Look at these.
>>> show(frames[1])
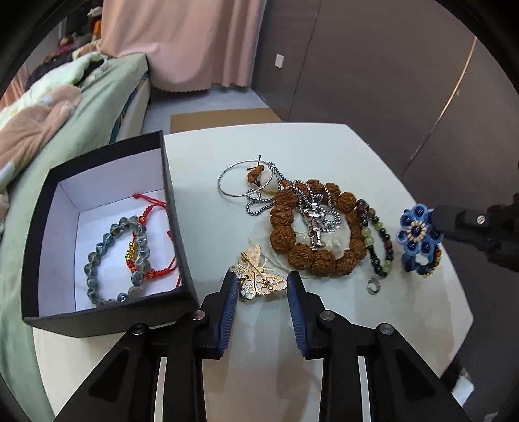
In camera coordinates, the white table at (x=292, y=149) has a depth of 22 centimetres.
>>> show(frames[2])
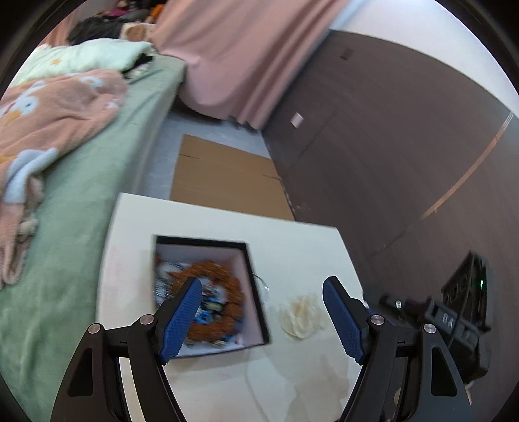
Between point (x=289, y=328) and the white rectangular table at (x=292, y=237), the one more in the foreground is point (x=289, y=328).
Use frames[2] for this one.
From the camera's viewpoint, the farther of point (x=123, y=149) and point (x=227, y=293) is point (x=123, y=149).
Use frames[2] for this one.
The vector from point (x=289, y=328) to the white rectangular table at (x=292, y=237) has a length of 16 centimetres.
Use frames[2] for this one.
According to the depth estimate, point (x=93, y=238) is 18 centimetres from the camera.
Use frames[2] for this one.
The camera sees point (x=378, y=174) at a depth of 68 centimetres.
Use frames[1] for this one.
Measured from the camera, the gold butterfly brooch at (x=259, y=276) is 13 centimetres away.
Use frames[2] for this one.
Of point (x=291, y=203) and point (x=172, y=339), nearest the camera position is point (x=172, y=339).
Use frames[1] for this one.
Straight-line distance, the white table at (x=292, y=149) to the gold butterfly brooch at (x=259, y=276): 15 centimetres.
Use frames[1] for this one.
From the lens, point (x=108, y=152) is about 10 centimetres away.
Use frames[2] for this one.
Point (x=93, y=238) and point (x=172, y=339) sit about 21 centimetres from each other.
